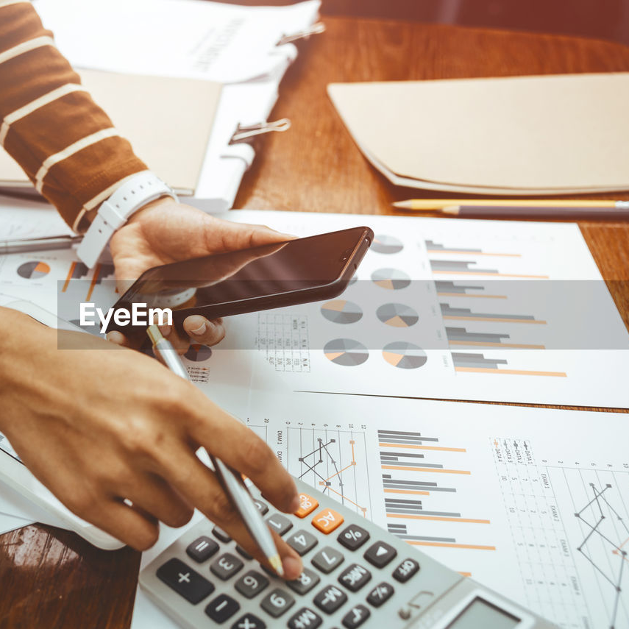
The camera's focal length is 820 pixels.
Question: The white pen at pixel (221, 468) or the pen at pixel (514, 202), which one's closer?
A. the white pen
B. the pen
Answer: A

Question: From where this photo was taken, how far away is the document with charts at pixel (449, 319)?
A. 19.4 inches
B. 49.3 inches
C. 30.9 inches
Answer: A

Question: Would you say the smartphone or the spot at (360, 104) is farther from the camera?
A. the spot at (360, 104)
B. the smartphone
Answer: A

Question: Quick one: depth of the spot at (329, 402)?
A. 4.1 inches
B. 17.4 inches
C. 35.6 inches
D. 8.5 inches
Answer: B

